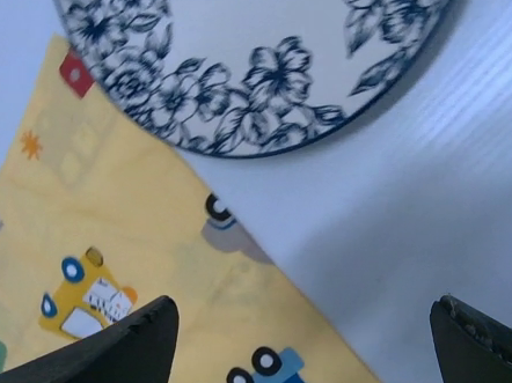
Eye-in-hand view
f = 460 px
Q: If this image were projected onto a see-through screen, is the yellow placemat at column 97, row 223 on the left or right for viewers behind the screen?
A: Right
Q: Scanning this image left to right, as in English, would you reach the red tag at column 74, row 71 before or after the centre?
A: Before
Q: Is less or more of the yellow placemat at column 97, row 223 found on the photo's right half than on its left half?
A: Less
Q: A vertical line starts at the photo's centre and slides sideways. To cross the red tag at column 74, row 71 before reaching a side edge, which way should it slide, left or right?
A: Left
